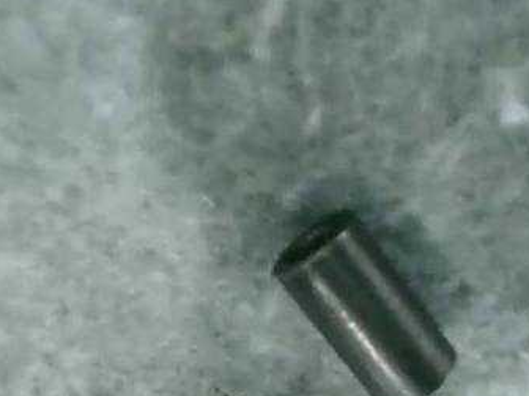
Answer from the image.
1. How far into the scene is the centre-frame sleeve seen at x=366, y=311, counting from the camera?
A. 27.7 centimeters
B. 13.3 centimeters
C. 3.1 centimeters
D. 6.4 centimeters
B
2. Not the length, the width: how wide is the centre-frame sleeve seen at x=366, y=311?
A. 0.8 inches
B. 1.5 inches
A
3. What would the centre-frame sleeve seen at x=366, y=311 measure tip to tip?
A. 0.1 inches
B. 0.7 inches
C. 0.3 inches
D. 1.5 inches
D
